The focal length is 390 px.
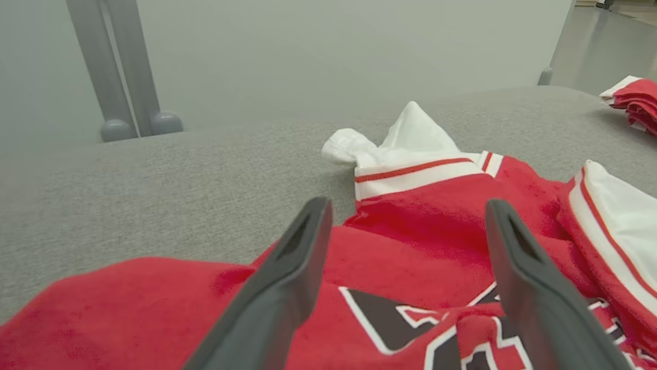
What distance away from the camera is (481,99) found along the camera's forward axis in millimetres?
442

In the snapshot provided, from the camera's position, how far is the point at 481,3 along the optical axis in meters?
0.779

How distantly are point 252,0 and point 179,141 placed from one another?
1.222 ft

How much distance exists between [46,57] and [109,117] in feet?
0.349

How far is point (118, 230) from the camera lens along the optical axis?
23.4 centimetres

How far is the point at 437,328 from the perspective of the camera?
0.425ft

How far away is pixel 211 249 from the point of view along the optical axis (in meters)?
0.219

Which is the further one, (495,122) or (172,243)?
(495,122)

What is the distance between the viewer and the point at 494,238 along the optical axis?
0.292 ft

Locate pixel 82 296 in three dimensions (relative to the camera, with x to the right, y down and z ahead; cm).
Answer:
(-7.6, 3.5, 13.1)

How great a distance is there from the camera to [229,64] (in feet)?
2.126

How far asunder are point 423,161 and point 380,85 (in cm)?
60.1

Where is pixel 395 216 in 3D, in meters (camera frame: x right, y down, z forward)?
(0.038, 0.018, 0.212)

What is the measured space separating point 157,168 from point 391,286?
0.657ft

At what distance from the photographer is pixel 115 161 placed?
302 mm

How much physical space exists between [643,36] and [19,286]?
3.582 meters

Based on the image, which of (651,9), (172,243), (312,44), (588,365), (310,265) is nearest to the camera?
(588,365)

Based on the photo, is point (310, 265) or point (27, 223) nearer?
point (310, 265)

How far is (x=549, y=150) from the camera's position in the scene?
327mm

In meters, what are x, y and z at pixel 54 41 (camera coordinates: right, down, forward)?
(-0.350, -0.185, 0.545)

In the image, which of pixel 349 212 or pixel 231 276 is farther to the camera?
pixel 349 212

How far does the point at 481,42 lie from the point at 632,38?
8.382 feet

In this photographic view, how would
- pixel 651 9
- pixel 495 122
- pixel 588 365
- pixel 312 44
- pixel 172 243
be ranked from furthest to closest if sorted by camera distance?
pixel 651 9 > pixel 312 44 > pixel 495 122 > pixel 172 243 > pixel 588 365
